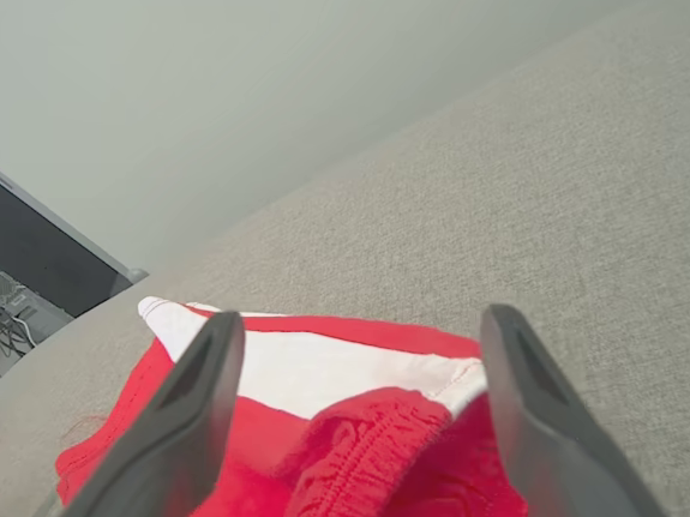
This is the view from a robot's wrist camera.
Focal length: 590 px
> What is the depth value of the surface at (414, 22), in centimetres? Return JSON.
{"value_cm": 63.1}
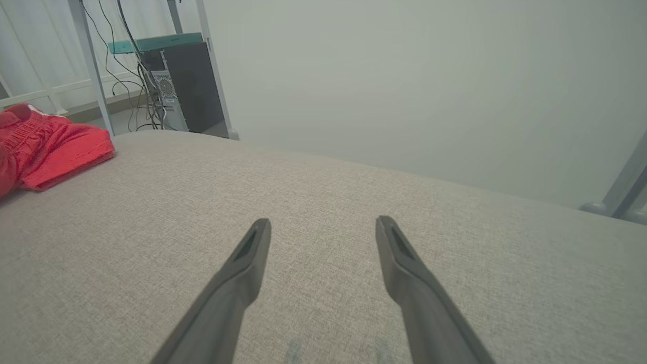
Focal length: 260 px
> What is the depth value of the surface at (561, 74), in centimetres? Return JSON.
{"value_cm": 40.4}
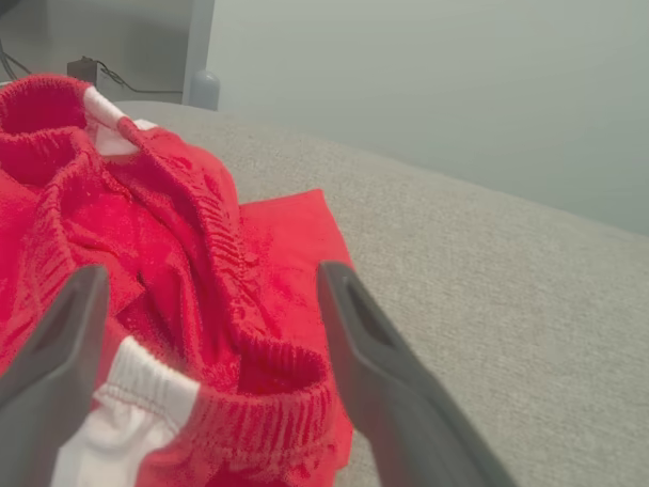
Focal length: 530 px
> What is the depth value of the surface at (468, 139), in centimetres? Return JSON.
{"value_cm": 64.4}
